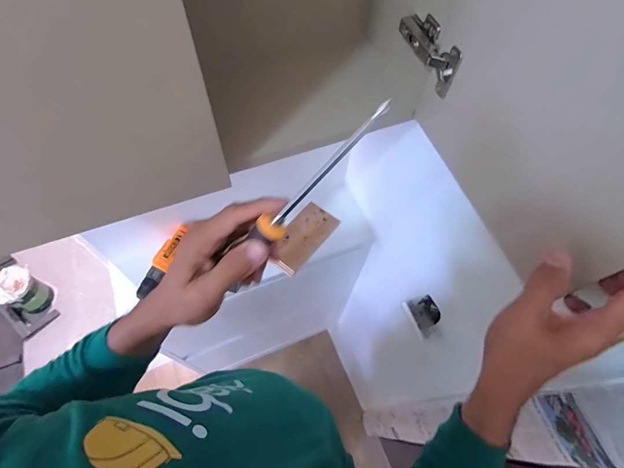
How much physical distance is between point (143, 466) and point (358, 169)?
0.68 m

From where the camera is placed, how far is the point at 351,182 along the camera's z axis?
2.763 feet

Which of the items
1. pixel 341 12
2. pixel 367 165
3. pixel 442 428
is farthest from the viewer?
pixel 367 165

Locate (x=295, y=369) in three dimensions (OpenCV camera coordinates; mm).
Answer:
(-88, 719, 1832)

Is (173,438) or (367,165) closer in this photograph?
(173,438)

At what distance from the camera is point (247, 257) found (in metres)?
0.29

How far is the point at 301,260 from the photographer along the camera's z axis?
839 millimetres

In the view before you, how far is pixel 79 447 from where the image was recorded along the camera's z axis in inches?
8.99

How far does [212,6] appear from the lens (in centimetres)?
38.9

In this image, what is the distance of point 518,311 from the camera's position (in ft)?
1.01

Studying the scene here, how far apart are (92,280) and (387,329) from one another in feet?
6.05

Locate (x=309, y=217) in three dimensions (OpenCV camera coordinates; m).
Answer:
(-0.006, -0.041, 0.877)

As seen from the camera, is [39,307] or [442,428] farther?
[39,307]

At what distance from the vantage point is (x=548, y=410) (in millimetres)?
468

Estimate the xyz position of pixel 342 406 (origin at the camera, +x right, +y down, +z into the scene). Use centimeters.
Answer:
(15.3, 87.5, 175.2)

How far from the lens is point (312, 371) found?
1837mm

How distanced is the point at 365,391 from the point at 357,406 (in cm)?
22.0

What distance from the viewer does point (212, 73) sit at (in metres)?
0.44

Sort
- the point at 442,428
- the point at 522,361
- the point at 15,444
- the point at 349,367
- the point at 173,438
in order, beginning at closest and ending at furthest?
the point at 15,444 → the point at 173,438 → the point at 522,361 → the point at 442,428 → the point at 349,367

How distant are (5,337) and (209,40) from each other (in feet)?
7.21

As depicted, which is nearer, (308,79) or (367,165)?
(308,79)

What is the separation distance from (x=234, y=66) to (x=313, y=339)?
1615mm

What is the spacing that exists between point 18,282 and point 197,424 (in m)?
1.97
